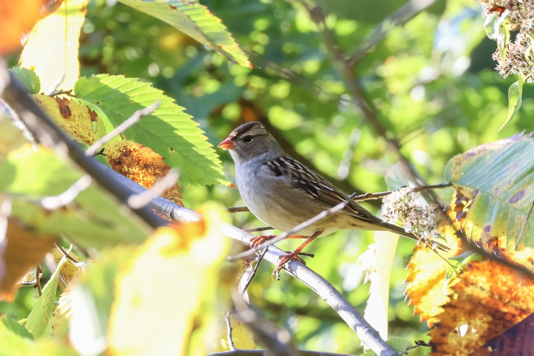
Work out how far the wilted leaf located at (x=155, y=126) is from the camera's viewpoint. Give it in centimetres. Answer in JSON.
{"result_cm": 45.1}
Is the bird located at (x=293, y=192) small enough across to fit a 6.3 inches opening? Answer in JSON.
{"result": true}
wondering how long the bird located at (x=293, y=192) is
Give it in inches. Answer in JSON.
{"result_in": 7.4}
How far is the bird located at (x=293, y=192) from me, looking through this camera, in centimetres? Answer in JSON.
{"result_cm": 61.5}
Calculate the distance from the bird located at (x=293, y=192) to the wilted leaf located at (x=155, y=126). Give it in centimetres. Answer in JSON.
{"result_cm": 18.6}
